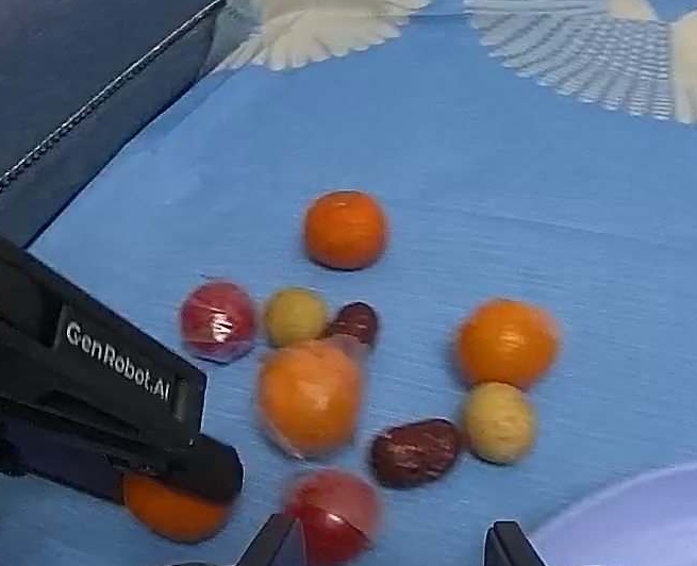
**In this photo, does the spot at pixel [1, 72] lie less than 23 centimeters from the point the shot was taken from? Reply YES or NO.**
NO

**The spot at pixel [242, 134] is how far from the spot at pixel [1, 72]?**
147 millimeters

